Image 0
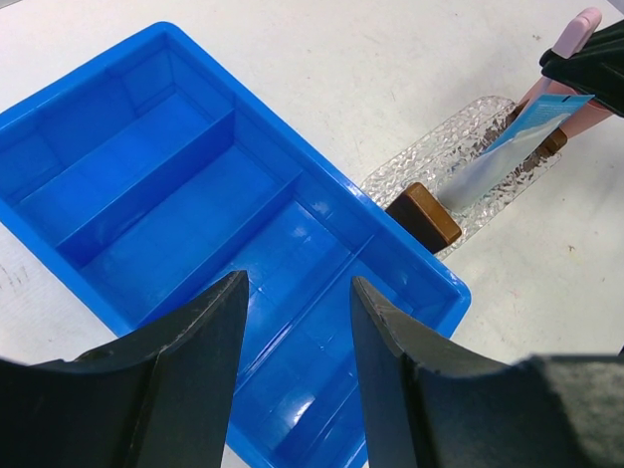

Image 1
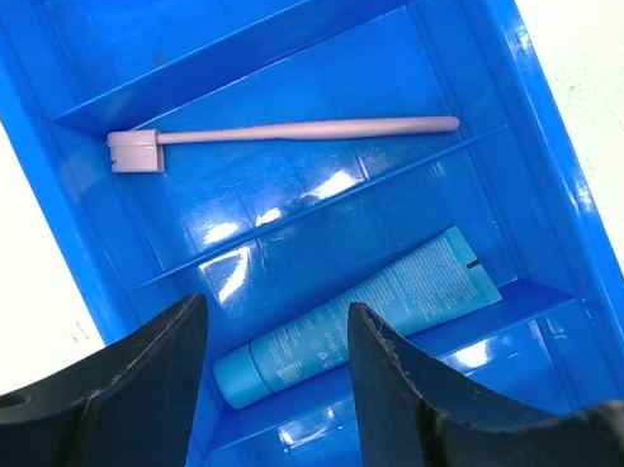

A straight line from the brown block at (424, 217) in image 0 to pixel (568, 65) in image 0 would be 0.158 m long.
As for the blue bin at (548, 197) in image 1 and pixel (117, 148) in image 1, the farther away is pixel (117, 148) in image 1.
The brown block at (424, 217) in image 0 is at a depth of 0.328 m.
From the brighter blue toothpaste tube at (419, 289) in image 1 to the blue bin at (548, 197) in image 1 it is 0.078 m.
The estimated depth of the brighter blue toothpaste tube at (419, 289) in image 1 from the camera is 0.257 m.
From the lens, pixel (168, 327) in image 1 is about 0.114 m away.
